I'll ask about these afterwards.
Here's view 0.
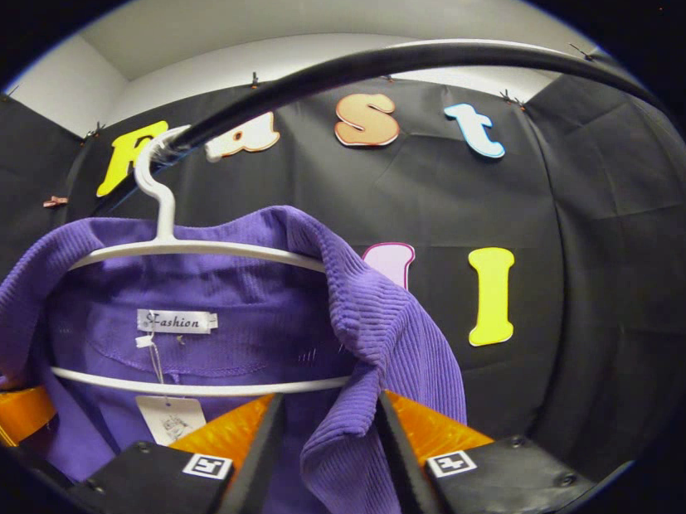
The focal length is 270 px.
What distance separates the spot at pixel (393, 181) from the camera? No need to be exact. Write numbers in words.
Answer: seven hundred four millimetres
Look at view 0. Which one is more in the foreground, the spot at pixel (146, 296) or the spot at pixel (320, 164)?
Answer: the spot at pixel (146, 296)
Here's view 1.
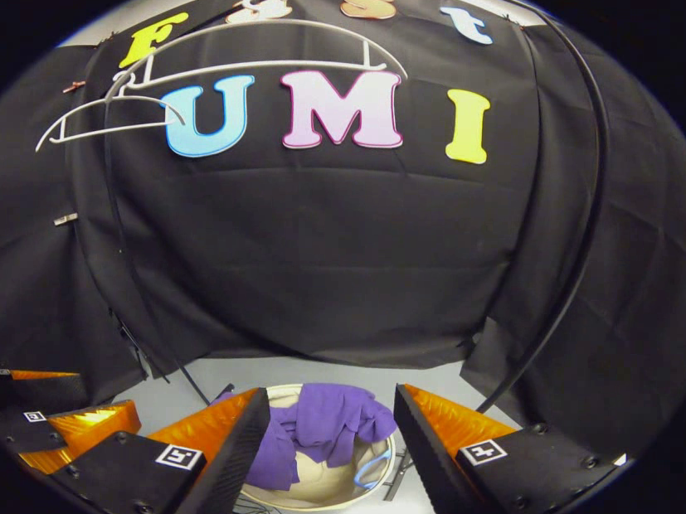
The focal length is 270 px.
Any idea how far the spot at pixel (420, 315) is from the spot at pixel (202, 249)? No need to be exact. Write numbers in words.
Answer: nine hundred eight millimetres
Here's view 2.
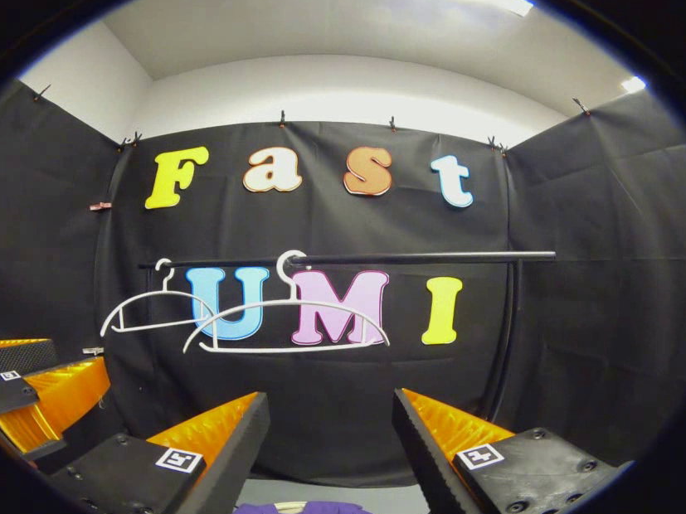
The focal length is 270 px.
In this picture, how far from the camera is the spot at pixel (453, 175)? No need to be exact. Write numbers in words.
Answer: one thousand ninety-six millimetres
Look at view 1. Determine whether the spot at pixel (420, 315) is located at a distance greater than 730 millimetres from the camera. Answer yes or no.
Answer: yes
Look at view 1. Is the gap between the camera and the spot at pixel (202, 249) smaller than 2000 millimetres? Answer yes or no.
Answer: yes
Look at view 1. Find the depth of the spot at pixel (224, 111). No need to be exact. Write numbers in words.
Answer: six hundred forty-two millimetres
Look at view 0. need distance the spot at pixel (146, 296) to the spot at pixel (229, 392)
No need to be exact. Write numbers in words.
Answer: ninety-one millimetres
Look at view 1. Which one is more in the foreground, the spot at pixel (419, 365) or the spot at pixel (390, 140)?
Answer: the spot at pixel (390, 140)
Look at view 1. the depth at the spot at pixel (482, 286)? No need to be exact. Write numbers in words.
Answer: one thousand twenty-six millimetres
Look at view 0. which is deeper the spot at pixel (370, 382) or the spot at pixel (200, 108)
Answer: the spot at pixel (200, 108)
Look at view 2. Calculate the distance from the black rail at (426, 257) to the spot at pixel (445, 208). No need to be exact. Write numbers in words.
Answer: eight hundred one millimetres
